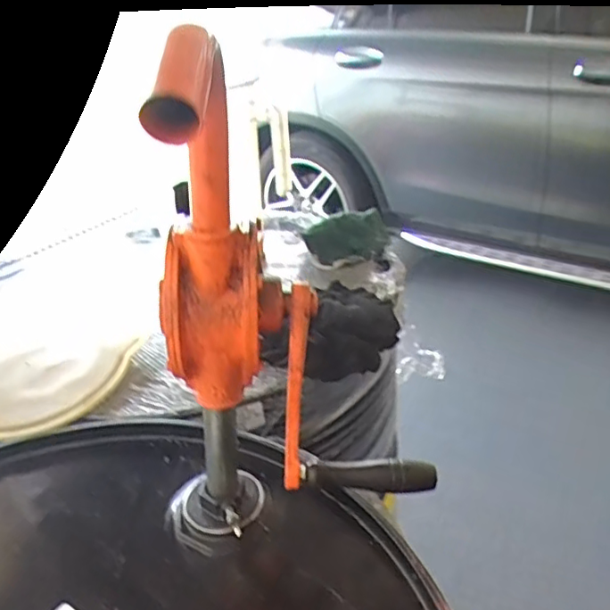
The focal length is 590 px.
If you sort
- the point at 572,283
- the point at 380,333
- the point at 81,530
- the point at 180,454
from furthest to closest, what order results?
1. the point at 572,283
2. the point at 380,333
3. the point at 180,454
4. the point at 81,530

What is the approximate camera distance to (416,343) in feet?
3.494

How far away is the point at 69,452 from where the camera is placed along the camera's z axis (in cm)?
58.5

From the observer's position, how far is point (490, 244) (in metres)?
2.787

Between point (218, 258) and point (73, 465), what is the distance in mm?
308

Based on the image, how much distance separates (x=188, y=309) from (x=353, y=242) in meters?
0.571

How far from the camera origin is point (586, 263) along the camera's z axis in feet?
8.384

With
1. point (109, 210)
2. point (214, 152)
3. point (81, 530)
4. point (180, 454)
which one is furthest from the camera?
point (109, 210)

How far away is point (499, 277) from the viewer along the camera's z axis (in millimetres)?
2769

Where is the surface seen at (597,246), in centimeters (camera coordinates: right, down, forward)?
(122.8, -24.5, 246.3)

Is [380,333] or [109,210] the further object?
[109,210]

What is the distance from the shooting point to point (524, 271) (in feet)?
8.727

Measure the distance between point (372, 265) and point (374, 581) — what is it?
482 millimetres

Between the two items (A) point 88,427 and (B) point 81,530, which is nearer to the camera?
(B) point 81,530

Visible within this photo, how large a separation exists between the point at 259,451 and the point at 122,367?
20.6 cm

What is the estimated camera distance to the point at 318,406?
2.218ft

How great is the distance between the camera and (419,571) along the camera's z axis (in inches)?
16.71

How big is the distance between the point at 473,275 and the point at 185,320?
8.631 ft

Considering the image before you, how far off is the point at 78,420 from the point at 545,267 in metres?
2.412

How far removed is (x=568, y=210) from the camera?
245.9cm

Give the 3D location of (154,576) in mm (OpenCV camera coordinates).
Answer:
(-115, 208, 450)

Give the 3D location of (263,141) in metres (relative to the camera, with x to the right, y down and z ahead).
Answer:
(-0.062, -0.245, 0.881)
